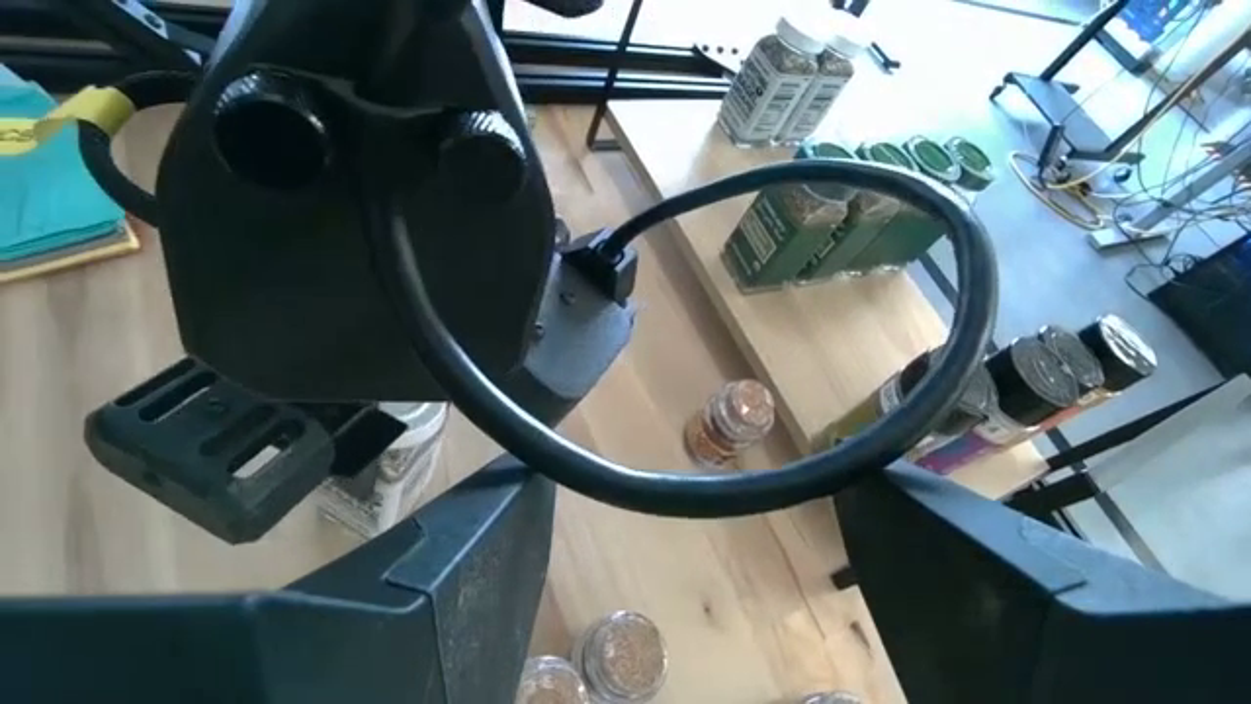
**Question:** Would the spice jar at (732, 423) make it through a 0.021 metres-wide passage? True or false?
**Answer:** false

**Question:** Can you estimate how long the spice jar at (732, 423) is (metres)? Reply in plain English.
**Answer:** It comes to about 0.068 metres.

